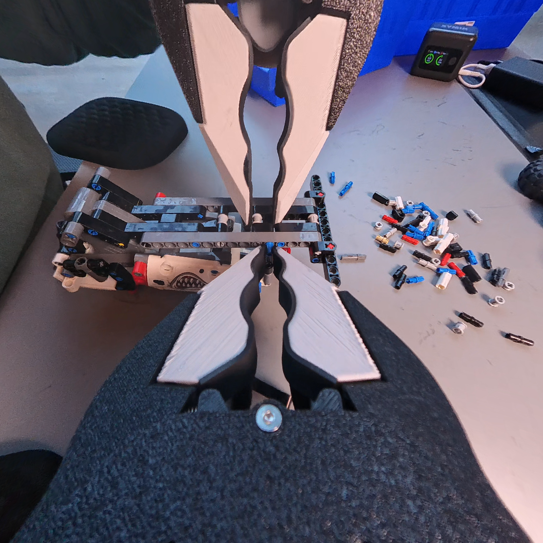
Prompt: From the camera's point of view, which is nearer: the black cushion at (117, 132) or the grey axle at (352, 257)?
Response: grey axle

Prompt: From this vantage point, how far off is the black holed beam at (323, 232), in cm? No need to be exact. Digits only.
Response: 16

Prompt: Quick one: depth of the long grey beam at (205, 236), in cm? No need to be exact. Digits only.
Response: 15

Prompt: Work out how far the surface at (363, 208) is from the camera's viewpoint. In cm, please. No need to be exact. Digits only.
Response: 26

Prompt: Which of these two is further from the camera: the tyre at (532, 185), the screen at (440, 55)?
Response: screen

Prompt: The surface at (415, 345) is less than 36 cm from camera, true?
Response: Yep.

